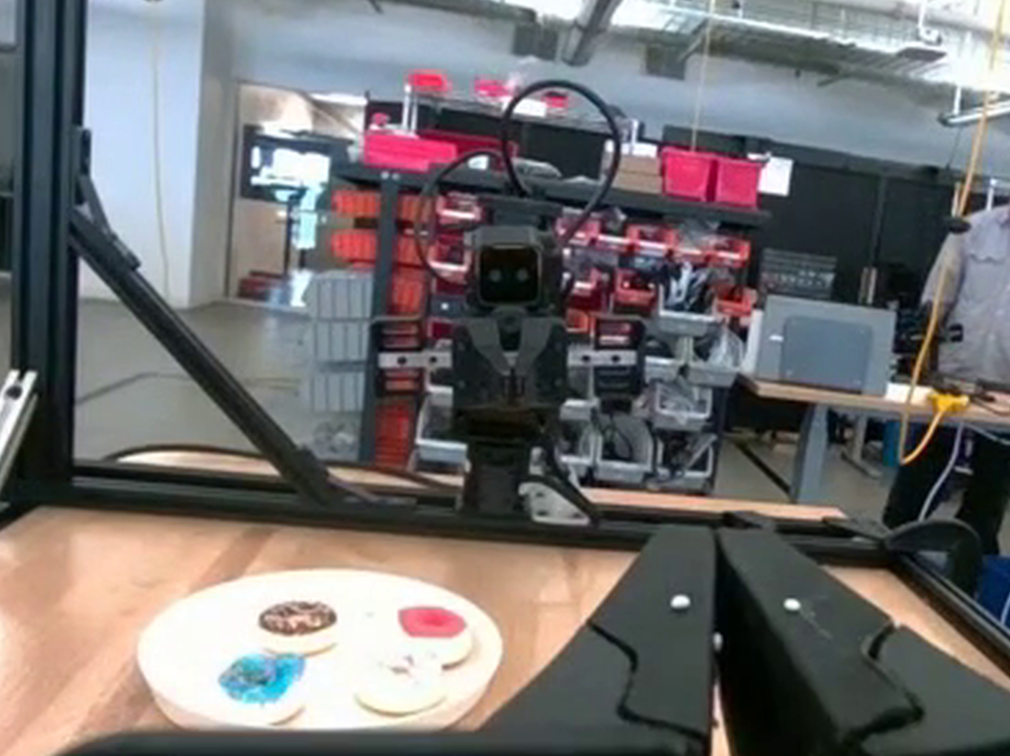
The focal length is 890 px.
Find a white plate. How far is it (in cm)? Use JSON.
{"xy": [197, 635], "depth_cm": 49.9}
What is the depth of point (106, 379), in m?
3.59
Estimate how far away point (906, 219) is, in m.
3.93
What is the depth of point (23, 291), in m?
0.66
